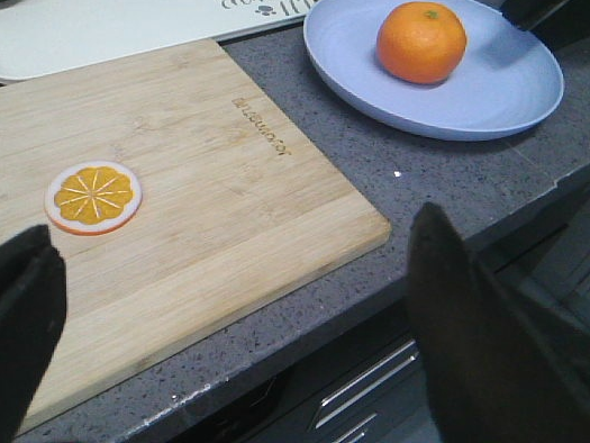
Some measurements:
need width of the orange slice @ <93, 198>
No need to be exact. 6 cm
